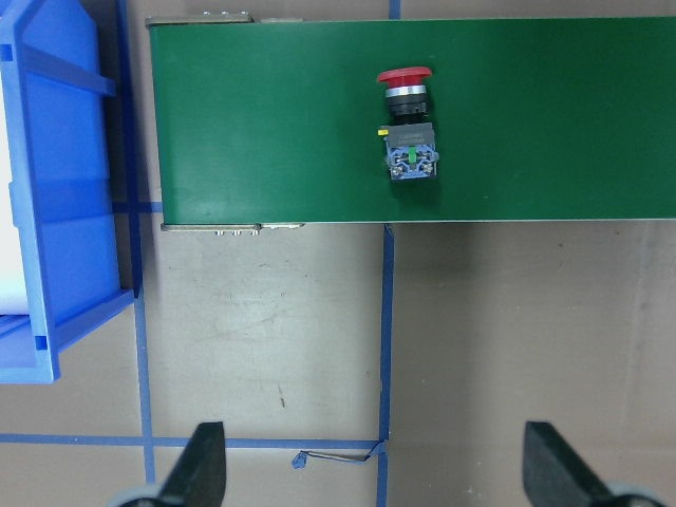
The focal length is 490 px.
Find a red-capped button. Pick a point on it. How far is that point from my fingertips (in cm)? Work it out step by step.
Where the fingertips would meet: at (378, 431), depth ≈ 16.0 cm
Red-capped button: at (409, 76), depth ≈ 36.5 cm
Forward = object depth − fingertip depth = 36.5 − 16.0 = 20.5 cm
Right of the fingertips ≈ 3.9 cm
Down from the fingertips ≈ -19.1 cm
Distance = √(forward² + right² + down²) = √(20.5² + 3.9² + (-19.1)²) = 28.3 cm
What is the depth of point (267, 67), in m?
0.370
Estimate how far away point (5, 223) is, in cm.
43.0
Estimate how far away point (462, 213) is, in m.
0.386
